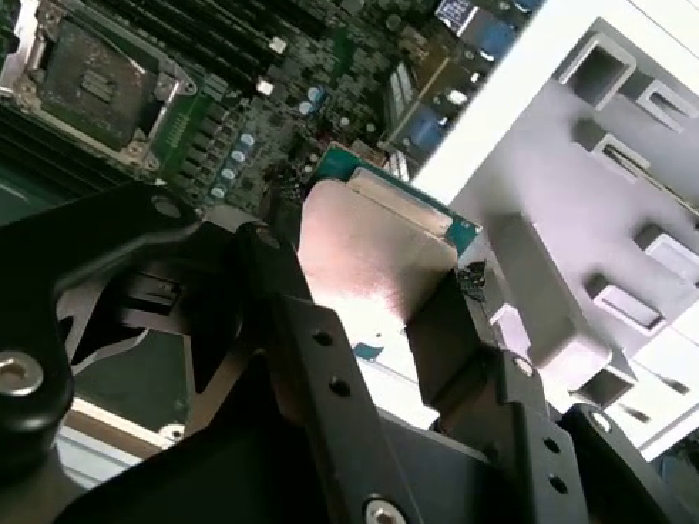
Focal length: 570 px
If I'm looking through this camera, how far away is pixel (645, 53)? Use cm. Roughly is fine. 34
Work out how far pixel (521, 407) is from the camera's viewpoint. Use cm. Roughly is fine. 10
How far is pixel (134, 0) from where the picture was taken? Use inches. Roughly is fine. 12
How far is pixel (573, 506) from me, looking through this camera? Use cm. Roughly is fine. 8
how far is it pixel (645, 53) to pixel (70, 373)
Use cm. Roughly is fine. 37
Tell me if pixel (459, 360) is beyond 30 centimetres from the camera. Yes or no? No.
